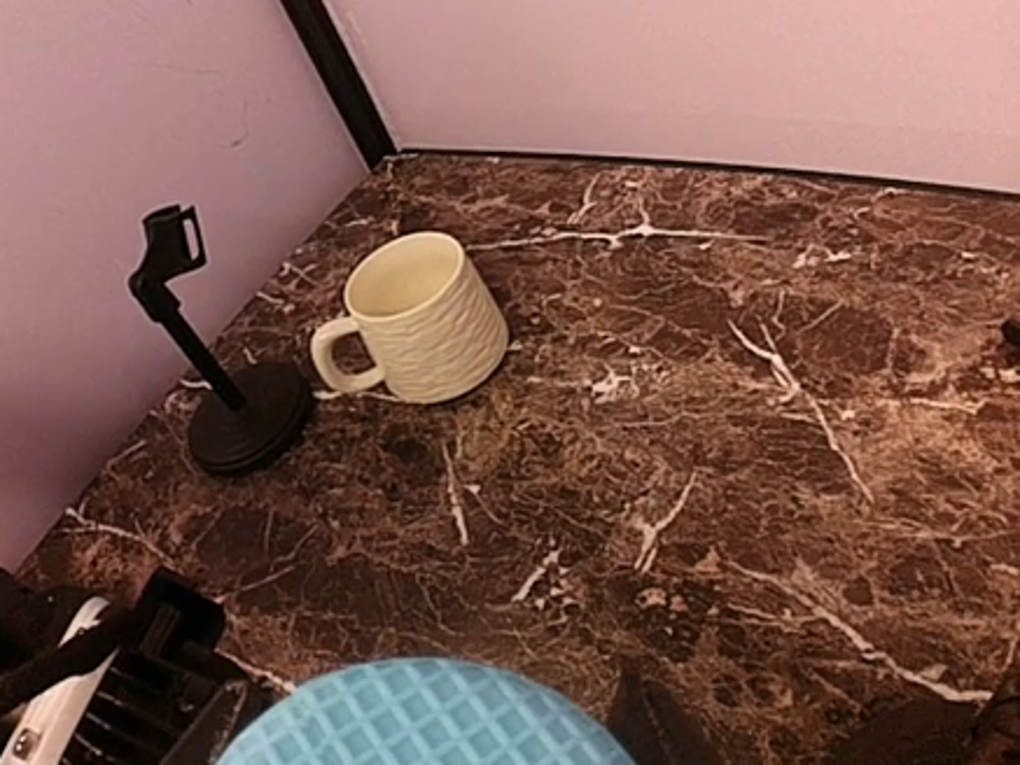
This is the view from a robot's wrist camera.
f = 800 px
1. Could a parallel gripper set to 6 cm close around the cream mug?
no
2. Quick check: how far is the cream mug seen at 425,318 from the small stand seen at 250,418? Reply in plain English.
The distance from the cream mug seen at 425,318 to the small stand seen at 250,418 is 18.5 cm.
3. Estimate the camera's range to the small stand seen at 250,418. Reply in plain English.
The camera is separated from the small stand seen at 250,418 by 61.7 cm.
